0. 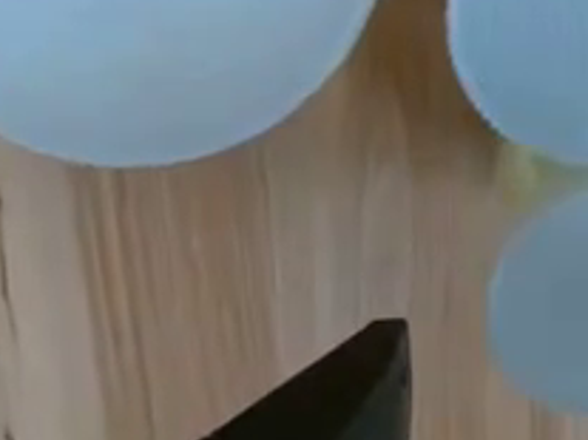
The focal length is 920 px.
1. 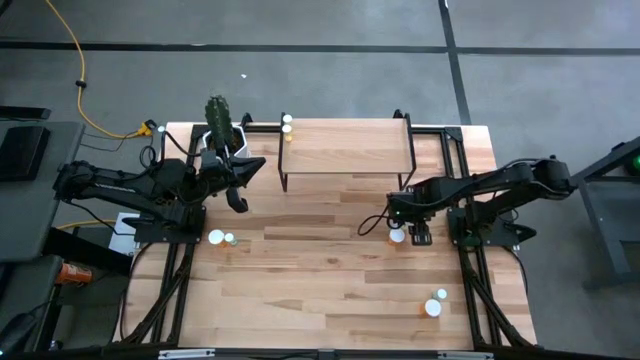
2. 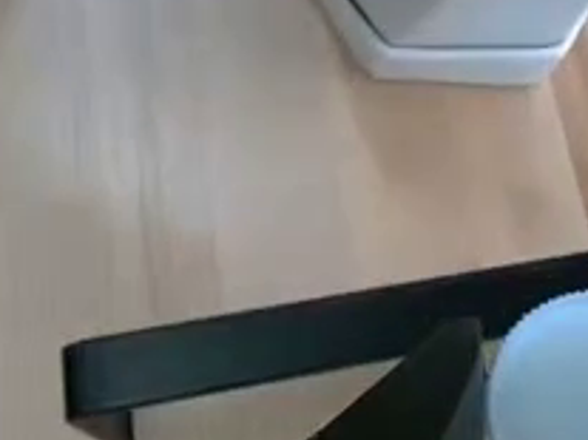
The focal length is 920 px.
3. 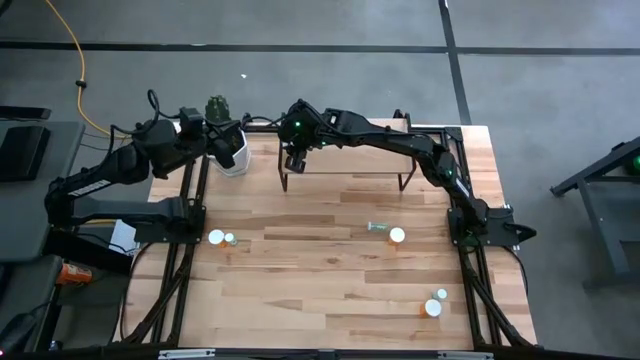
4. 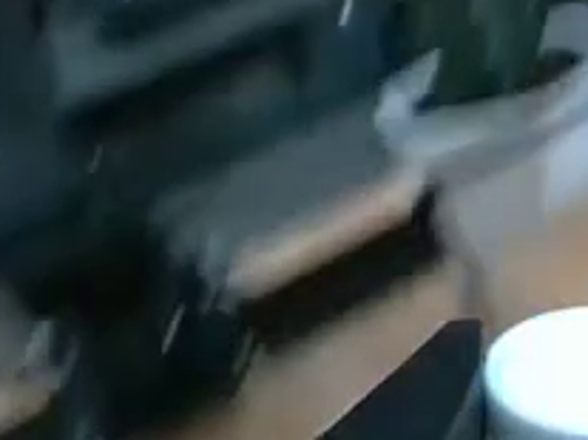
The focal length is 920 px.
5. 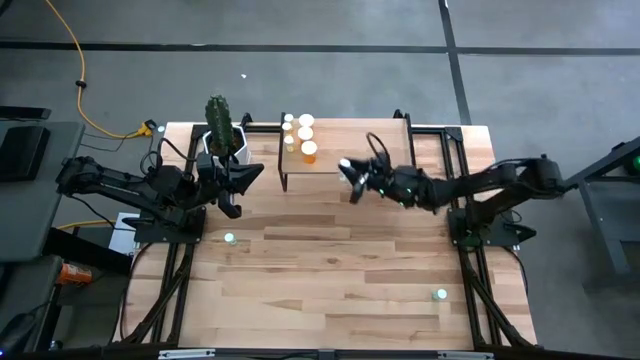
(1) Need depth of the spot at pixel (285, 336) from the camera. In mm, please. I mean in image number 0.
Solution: 166
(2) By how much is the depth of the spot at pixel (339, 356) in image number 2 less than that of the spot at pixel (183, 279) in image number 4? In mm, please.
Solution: 488
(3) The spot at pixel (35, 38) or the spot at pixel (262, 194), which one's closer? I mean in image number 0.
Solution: spot at pixel (35, 38)
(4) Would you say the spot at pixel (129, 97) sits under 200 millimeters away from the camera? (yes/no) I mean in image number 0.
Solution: yes
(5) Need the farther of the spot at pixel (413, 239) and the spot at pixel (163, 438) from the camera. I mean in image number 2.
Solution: spot at pixel (413, 239)
